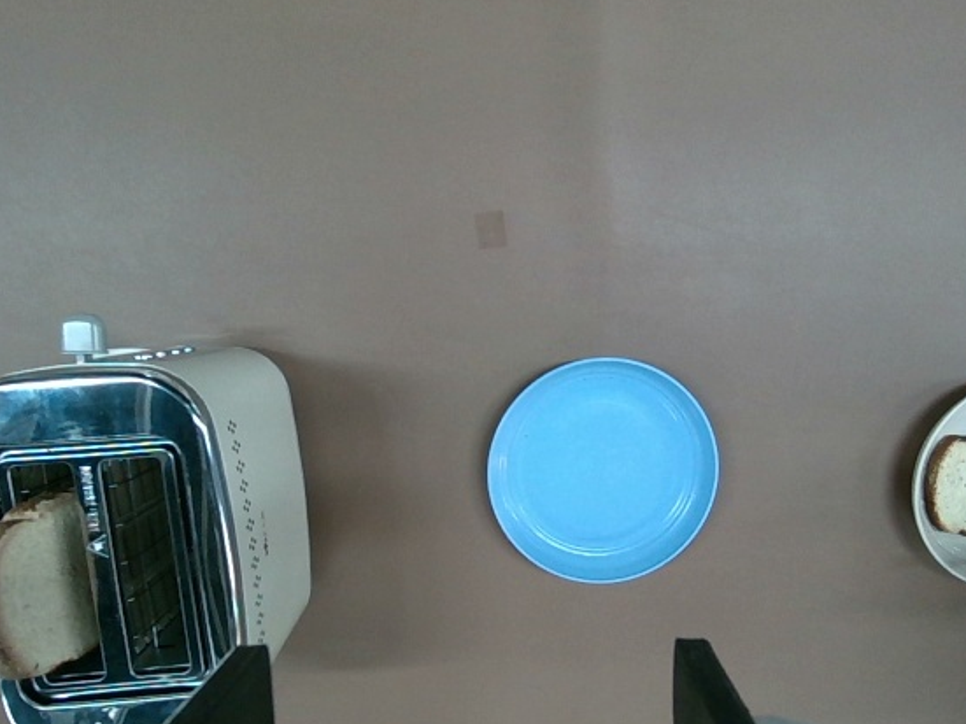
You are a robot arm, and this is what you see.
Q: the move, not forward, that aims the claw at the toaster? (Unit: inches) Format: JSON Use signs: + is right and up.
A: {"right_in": -8, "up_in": 1}
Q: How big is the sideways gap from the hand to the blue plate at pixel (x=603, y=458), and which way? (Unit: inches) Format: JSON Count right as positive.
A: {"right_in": 3}
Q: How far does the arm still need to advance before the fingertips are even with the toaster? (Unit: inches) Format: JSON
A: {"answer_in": 9}
